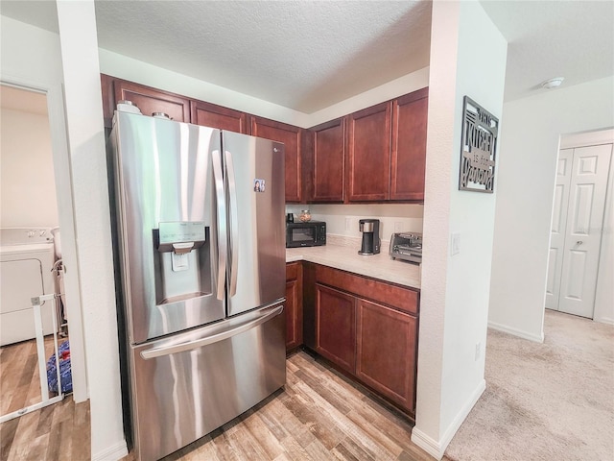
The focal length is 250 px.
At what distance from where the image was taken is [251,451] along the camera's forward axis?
1.38 m

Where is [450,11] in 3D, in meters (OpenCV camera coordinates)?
(0.68, -1.03, 1.18)

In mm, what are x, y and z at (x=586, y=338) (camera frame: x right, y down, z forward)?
(2872, 1108, 2572)

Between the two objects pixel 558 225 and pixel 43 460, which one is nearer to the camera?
pixel 43 460

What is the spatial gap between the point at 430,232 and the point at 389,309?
1.81ft

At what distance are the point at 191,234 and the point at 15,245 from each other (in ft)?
8.91

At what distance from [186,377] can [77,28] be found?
1746mm

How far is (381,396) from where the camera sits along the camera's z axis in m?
1.73

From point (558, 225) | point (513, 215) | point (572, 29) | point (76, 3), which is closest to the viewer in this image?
point (76, 3)

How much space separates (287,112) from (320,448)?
9.34 ft

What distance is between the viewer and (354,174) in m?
2.16

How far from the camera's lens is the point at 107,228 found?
49.9 inches

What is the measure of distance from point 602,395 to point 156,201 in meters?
3.17

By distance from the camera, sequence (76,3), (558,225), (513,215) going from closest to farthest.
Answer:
(76,3) < (513,215) < (558,225)

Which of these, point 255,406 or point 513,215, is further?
point 513,215

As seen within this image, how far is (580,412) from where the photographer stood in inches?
65.1

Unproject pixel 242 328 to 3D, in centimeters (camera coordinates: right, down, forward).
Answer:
(-38, 58, 148)

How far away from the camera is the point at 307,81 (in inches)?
83.7

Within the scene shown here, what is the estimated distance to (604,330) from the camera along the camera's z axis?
2.72 m

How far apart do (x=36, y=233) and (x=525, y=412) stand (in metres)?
4.72

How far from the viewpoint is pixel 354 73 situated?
2.01 m

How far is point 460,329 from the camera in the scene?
58.3 inches

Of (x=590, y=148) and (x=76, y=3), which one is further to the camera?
(x=590, y=148)
